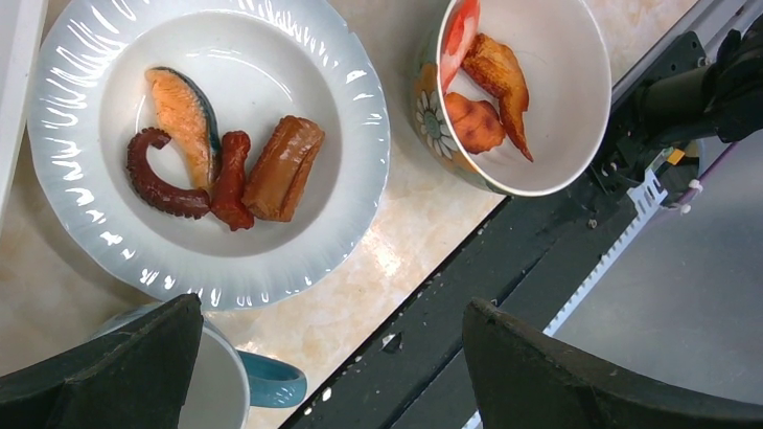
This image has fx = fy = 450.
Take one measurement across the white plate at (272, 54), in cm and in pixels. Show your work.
Actual span ≈ 20.6 cm
Opposite edges: (33, 154), (389, 154)
Span in the image = 389 − 33 = 356 px
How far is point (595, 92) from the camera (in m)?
0.334
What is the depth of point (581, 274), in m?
0.422
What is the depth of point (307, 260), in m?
0.290
